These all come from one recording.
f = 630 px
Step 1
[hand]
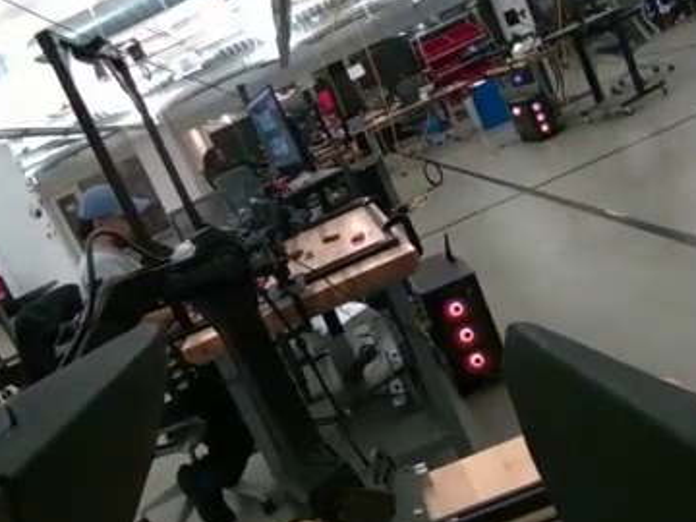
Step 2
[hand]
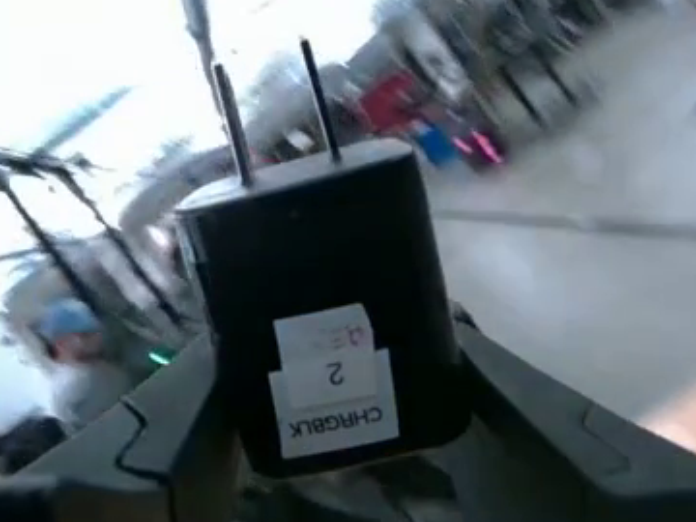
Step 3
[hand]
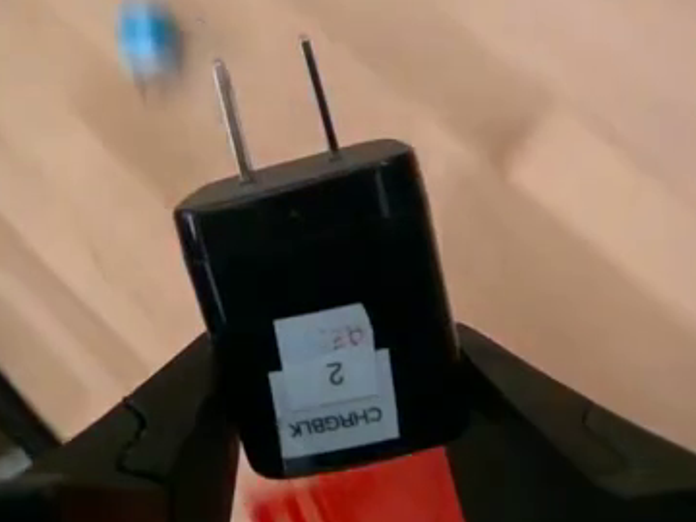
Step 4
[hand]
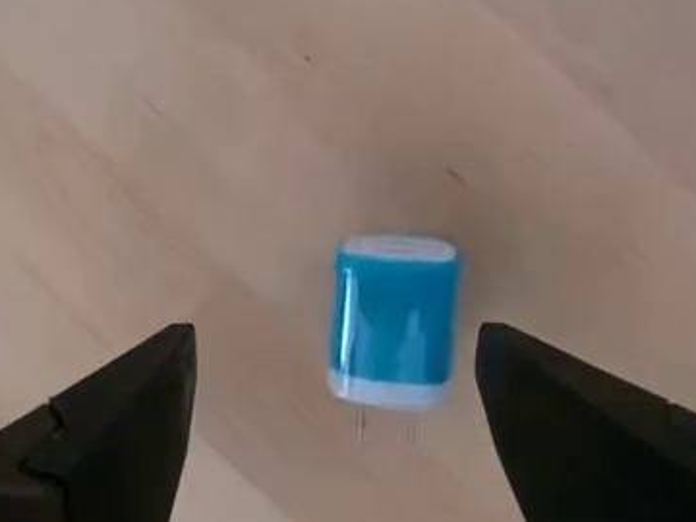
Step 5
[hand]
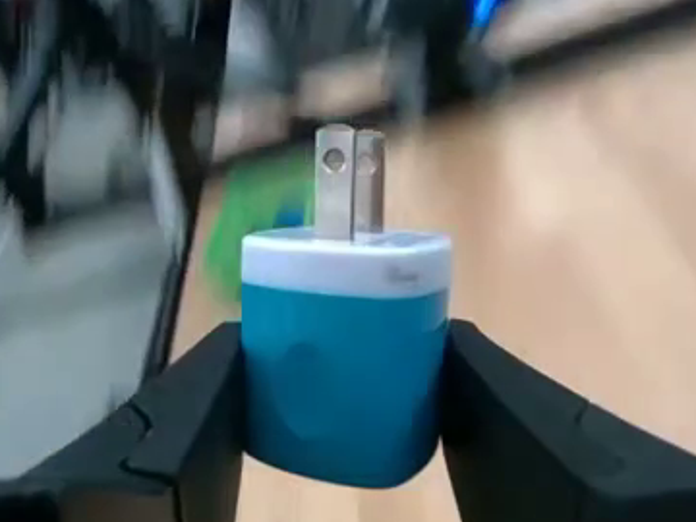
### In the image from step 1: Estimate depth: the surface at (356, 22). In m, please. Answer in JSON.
{"answer_m": 5.43}

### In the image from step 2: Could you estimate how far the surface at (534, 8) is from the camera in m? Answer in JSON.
{"answer_m": 5.11}

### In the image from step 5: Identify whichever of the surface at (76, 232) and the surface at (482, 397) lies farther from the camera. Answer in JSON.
{"answer": "surface at (76, 232)"}

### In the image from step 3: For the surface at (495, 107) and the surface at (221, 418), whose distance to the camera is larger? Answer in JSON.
{"answer": "surface at (495, 107)"}

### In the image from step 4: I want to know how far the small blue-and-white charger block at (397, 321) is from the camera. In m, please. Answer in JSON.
{"answer_m": 0.14}

